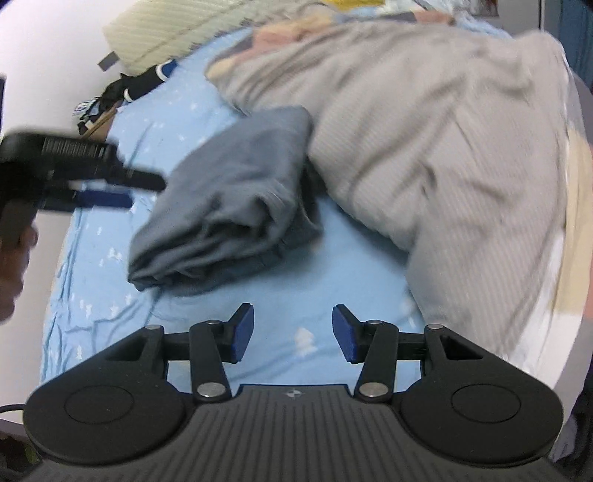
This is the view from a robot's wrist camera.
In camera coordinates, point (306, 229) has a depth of 37.8 centimeters.
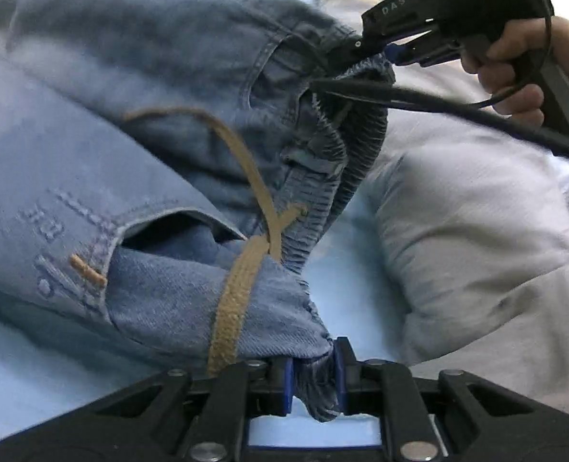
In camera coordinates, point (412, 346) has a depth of 27.8 centimeters.
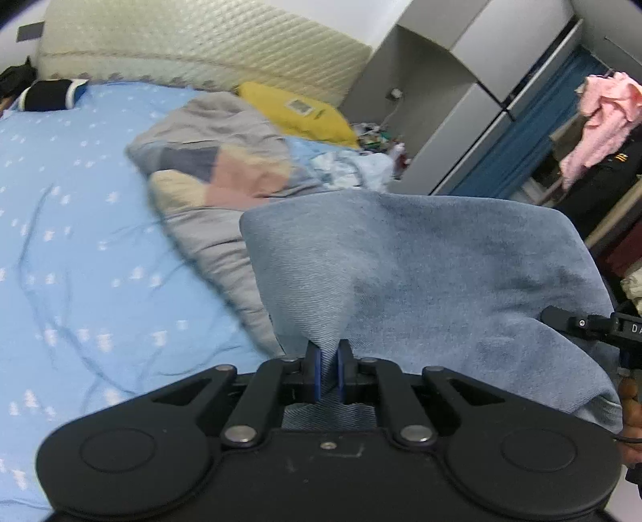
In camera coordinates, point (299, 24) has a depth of 102.9 centimeters.
